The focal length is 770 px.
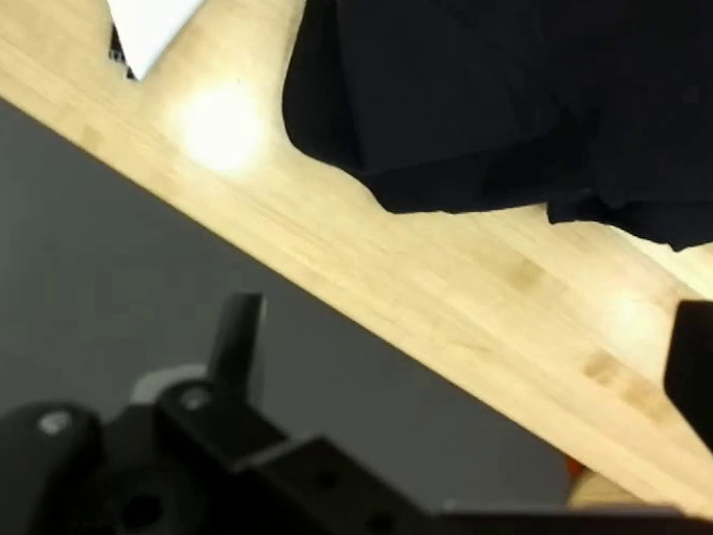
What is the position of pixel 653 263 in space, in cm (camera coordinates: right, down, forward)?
(20.6, -0.3, 54.1)

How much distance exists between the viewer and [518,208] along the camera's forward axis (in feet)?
1.718

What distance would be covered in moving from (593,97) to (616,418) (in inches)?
12.03

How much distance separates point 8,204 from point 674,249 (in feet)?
5.265

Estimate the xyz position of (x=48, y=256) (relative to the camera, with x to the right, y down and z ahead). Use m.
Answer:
(-0.738, -0.027, 1.821)

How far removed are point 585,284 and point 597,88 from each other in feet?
0.591

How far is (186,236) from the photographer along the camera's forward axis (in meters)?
1.762

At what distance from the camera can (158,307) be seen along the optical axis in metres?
1.895

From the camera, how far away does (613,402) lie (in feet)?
2.022

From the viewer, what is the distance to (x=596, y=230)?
529mm

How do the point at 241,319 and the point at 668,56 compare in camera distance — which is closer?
the point at 241,319

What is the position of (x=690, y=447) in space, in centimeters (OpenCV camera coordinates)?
(27.1, 14.6, 64.0)

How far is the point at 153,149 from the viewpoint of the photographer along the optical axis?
515 mm

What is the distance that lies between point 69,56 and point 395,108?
0.215 metres

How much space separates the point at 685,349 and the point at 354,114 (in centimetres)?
31.0

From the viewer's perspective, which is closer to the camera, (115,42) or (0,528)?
(0,528)

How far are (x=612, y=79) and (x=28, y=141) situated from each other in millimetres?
1511

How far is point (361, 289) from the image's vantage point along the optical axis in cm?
57.0

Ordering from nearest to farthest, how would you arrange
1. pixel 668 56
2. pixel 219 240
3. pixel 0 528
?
1. pixel 0 528
2. pixel 668 56
3. pixel 219 240

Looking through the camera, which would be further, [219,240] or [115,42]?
[219,240]

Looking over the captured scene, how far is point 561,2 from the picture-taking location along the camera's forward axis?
15.27 inches

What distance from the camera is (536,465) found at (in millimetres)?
2077

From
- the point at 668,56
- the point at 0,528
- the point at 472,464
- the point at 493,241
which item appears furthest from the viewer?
the point at 472,464
